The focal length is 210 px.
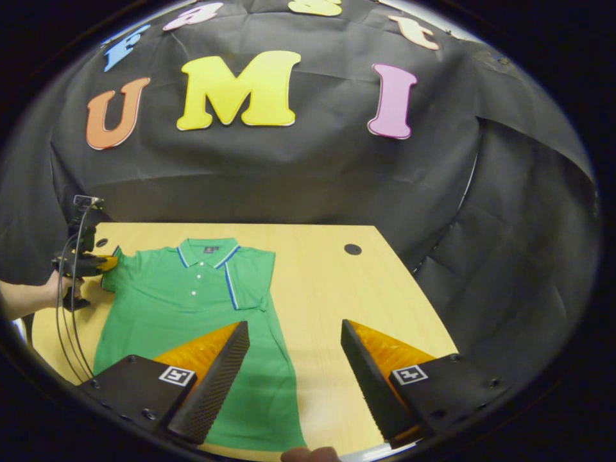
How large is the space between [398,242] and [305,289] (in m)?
0.540

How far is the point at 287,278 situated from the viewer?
0.471 metres

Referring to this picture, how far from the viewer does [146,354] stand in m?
0.211

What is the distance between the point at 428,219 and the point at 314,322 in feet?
2.202

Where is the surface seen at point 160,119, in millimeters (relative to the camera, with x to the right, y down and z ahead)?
(-437, -397, 417)

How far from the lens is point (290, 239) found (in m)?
0.619

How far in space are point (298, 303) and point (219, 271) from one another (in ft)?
0.684

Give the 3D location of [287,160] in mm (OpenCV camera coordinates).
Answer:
(-58, -236, 571)

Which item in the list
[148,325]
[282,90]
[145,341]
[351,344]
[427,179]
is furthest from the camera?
[427,179]

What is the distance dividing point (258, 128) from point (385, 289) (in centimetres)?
59.3

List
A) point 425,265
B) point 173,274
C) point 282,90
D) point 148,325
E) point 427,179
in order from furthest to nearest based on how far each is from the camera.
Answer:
point 425,265
point 427,179
point 282,90
point 173,274
point 148,325

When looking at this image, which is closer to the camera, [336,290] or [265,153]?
[336,290]

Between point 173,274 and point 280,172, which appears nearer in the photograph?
point 173,274

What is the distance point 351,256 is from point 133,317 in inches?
22.82

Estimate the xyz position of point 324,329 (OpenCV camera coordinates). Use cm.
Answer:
(3.4, 21.1, 35.1)

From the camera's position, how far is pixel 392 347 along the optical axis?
0.095 meters

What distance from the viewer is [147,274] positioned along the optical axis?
15.17 inches

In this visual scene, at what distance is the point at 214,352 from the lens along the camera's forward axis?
0.088 meters

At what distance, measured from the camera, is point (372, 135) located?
21.62 inches

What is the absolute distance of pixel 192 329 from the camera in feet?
0.971

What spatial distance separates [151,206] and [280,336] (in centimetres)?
63.8

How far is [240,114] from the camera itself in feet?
1.557

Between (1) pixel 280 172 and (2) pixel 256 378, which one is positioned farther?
(1) pixel 280 172
